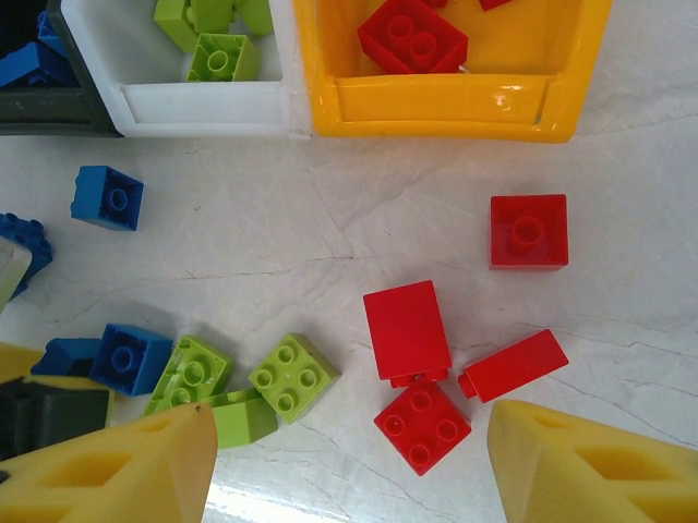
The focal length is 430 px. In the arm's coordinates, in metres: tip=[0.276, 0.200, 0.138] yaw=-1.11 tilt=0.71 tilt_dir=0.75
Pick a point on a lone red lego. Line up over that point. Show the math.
Lone red lego: pixel (529, 231)
Spot straight below the gripper: (402, 389)
Offset right in the image ≈ 0.059 m
Offset up in the image ≈ 0.069 m
Image right, in the arm's axes = (cos(yaw), sin(yaw)) = (cos(-1.11), sin(-1.11)) = (0.445, -0.896)
Image up, in the arm's axes = (-sin(yaw), cos(yaw)) = (0.896, 0.445)
Move = offset right × image right + offset up × image up = 0.059 × (0.445, -0.896) + 0.069 × (0.896, 0.445) = (0.088, -0.022) m
Goal = tip + move = (0.276, 0.200) + (0.088, -0.022) = (0.364, 0.178) m
Length of the move = √(0.088² + (-0.022)²) = 0.091 m
Lined up before the move (within 0.02 m)? 0.091 ≥ 0.02, so no
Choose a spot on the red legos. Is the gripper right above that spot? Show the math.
Red legos: pixel (407, 330)
Spot straight below the gripper: (402, 389)
Offset right in the image ≈ 0.004 m
Offset up in the image ≈ 0.026 m
Image right, in the arm's axes = (cos(yaw), sin(yaw)) = (cos(-1.11), sin(-1.11)) = (0.445, -0.896)
Image up, in the arm's axes = (-sin(yaw), cos(yaw)) = (0.896, 0.445)
Move = offset right × image right + offset up × image up = 0.004 × (0.445, -0.896) + 0.026 × (0.896, 0.445) = (0.025, 0.008) m
Goal = tip + move = (0.276, 0.200) + (0.025, 0.008) = (0.301, 0.208) m
Length of the move = √(0.025² + 0.008²) = 0.026 m
Lined up (within 0.02 m)? 0.026 ≥ 0.02, so no
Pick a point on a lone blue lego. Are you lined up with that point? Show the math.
Lone blue lego: pixel (107, 196)
Spot straight below the gripper: (402, 389)
Offset right in the image ≈ -0.169 m
Offset up in the image ≈ 0.107 m
Image right, in the arm's axes = (cos(yaw), sin(yaw)) = (cos(-1.11), sin(-1.11)) = (0.445, -0.896)
Image up, in the arm's axes = (-sin(yaw), cos(yaw)) = (0.896, 0.445)
Move = offset right × image right + offset up × image up = -0.169 × (0.445, -0.896) + 0.107 × (0.896, 0.445) = (0.021, 0.199) m
Goal = tip + move = (0.276, 0.200) + (0.021, 0.199) = (0.297, 0.399) m
Length of the move = √(0.021² + 0.199²) = 0.200 m
Lined up (within 0.02 m)? 0.200 ≥ 0.02, so no
